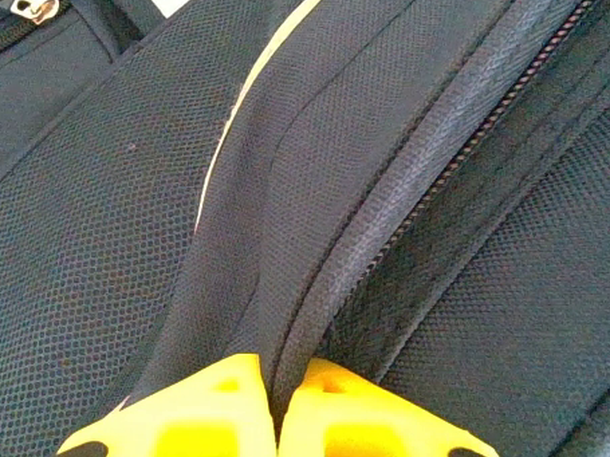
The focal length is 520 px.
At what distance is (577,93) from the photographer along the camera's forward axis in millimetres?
101

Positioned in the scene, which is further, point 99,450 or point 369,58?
point 369,58

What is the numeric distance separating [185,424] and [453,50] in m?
0.071

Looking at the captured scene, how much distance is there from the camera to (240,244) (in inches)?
4.44

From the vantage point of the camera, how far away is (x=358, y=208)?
83 millimetres

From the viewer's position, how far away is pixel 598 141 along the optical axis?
10.2 centimetres

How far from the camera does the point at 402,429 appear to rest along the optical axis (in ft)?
0.231

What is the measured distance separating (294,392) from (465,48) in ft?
0.197

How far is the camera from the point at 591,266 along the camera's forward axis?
0.317ft

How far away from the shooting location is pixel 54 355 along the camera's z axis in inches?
4.79

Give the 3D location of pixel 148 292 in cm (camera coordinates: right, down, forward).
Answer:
(-3.9, 1.6, 12.7)

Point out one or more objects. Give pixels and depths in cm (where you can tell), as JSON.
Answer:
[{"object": "navy mesh fabric", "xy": [86, 256]}, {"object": "long zip", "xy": [490, 109], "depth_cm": 8.6}]

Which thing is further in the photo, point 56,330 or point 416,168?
point 56,330

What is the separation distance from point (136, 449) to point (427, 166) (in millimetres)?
57

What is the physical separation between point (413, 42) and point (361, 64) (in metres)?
0.011

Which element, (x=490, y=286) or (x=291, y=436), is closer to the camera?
(x=291, y=436)

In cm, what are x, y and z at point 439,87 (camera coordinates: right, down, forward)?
(2.1, -2.2, 8.4)

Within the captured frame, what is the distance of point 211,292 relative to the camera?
112mm
